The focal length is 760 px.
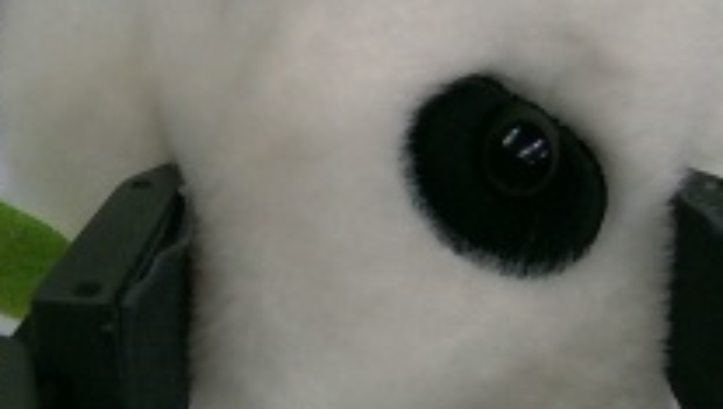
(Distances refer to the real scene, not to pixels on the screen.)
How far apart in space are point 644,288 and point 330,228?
0.04m

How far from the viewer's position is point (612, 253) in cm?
8.3

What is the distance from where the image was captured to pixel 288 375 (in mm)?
79

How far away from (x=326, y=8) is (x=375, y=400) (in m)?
0.04

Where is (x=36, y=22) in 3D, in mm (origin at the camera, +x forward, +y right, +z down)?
(97, -42, -24)

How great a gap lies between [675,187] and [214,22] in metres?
0.05

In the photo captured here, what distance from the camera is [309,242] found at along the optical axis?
79 mm

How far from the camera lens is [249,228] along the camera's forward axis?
0.265 ft

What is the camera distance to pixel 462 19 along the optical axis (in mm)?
81

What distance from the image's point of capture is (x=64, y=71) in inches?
3.72

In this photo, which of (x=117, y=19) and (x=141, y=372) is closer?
(x=141, y=372)

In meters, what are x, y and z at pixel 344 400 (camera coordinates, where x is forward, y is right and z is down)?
(0.078, -0.002, 0.020)

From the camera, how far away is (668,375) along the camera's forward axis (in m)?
0.09

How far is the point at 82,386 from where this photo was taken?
6.6 centimetres

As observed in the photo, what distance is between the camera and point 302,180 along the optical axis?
0.08m

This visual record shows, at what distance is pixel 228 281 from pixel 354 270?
0.01 m

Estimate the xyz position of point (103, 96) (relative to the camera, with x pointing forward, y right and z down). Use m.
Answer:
(0.092, -0.032, -0.013)

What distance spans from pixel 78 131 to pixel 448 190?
0.05m

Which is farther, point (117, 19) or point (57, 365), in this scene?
point (117, 19)

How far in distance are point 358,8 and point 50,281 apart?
4.5 cm
